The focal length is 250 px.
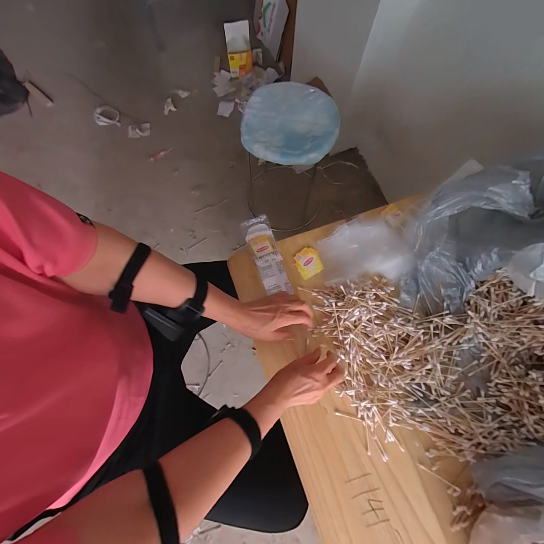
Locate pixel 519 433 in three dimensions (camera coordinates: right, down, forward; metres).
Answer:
(0.422, 0.274, 0.433)

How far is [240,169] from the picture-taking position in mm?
1191

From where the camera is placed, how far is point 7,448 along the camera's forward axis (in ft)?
0.596

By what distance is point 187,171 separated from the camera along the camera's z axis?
3.906ft

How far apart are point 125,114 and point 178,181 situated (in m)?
0.472

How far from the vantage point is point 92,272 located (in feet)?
0.956

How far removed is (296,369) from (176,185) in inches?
41.70

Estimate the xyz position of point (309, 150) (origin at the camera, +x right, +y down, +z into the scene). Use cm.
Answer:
(10.9, -35.0, 73.5)

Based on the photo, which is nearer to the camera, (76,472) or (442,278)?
(76,472)

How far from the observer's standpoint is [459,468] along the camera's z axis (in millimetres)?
435

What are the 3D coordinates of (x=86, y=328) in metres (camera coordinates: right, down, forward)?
(-0.211, 0.064, 0.289)

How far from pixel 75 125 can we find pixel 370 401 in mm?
1682

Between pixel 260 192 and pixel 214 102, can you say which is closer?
pixel 260 192

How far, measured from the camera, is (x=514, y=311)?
0.486m

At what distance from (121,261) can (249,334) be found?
22.3 cm

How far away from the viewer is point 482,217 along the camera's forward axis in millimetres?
469

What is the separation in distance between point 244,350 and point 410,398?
2.012 feet

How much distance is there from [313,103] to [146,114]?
3.103ft

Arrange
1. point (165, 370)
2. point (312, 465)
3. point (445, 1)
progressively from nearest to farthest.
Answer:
1. point (312, 465)
2. point (165, 370)
3. point (445, 1)

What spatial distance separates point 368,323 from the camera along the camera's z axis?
48.9 centimetres

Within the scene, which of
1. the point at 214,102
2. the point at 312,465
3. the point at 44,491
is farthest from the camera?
the point at 214,102

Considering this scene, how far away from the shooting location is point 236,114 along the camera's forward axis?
4.145 feet

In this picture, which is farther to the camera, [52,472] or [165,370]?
[165,370]
